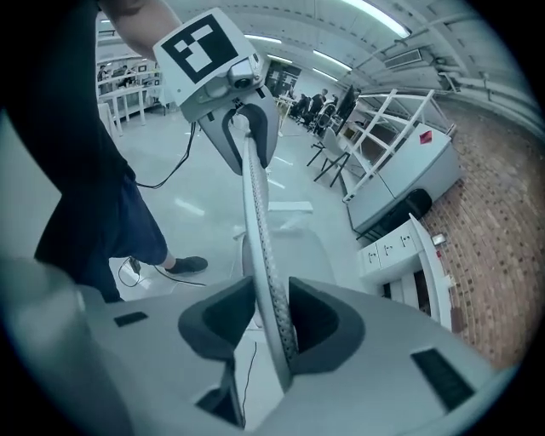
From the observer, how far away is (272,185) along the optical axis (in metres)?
1.491

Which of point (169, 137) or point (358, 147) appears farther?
point (358, 147)

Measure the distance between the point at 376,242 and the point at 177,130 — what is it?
10.876ft

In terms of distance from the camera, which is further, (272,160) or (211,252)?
(272,160)

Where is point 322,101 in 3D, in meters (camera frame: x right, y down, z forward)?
(1.661, -3.767, 3.224)

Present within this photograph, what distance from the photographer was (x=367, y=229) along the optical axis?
134.8cm

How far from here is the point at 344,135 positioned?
9.946ft

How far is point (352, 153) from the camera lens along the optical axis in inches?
79.98

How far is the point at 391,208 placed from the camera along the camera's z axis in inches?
43.04

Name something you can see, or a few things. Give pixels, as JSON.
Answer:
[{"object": "backrest", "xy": [256, 214]}]

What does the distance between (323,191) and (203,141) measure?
1.902 meters

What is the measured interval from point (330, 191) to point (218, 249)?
177.9cm

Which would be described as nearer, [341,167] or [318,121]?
[341,167]

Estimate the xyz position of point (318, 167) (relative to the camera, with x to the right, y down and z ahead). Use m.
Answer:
(0.896, -0.930, 2.274)

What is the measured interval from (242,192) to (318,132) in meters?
4.187

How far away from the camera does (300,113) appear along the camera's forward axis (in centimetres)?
422.5

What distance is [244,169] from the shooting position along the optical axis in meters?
0.144

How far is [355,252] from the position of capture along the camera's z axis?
1.316m
